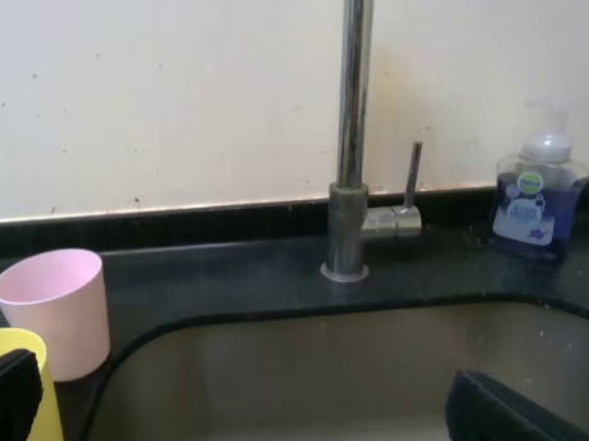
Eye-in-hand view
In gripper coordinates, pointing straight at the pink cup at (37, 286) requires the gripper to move down.
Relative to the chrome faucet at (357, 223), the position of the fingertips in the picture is lower.
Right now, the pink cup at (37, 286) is 29 centimeters from the gripper tips.
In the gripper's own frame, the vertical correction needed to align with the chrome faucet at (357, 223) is 11 centimeters down.
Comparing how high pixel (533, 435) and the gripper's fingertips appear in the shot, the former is lower.
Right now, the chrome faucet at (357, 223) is 34 centimeters from the gripper tips.
